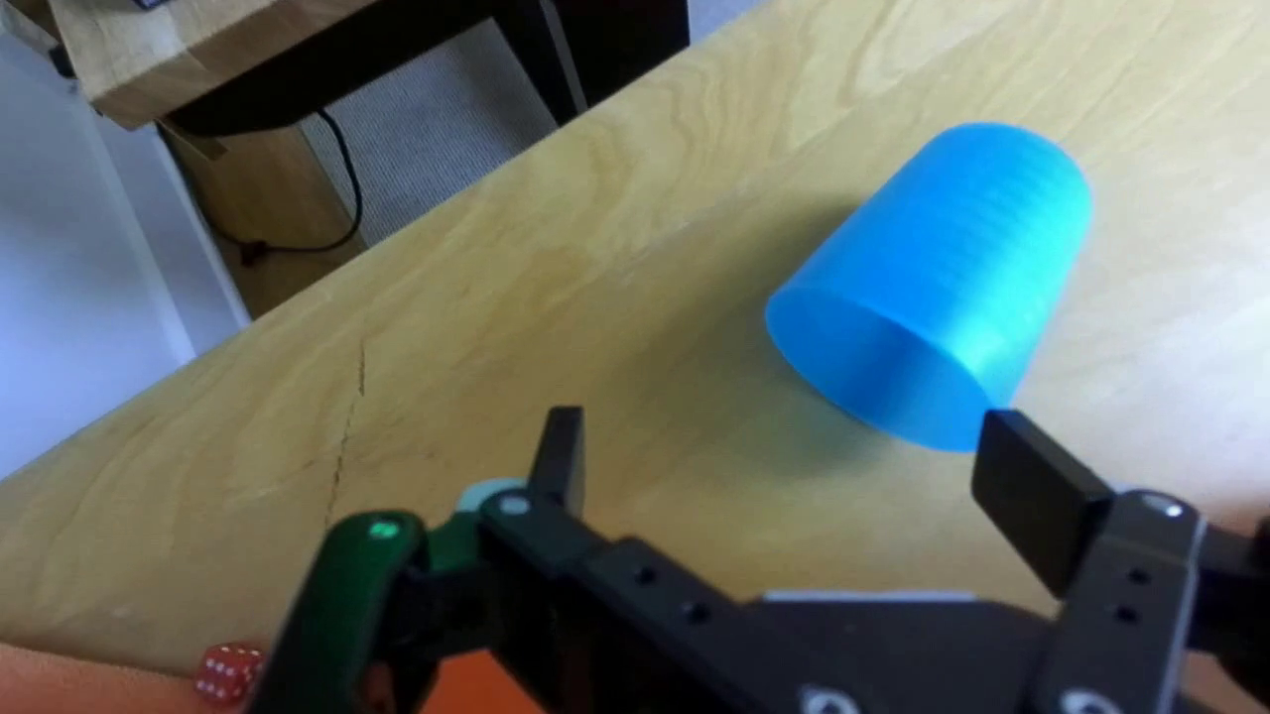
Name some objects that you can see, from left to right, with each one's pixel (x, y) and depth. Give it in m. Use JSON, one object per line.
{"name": "red die", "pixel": [226, 673], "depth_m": 0.244}
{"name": "black cable", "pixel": [251, 252], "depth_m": 1.203}
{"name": "blue plastic cup", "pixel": [926, 311], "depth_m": 0.187}

